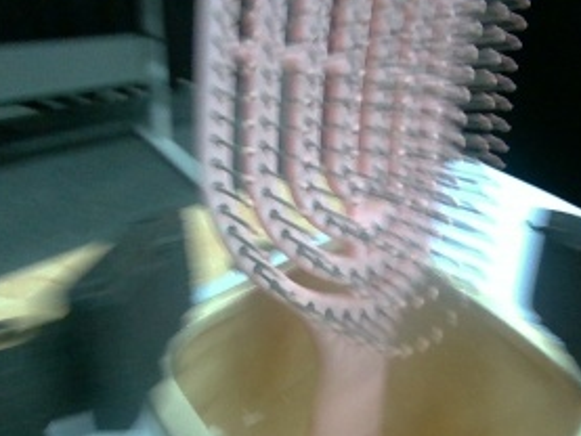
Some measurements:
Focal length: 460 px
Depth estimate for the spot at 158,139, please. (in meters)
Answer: 1.69
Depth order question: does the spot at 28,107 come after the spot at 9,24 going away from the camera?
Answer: yes
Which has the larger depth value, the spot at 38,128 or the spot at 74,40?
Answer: spot at 38,128
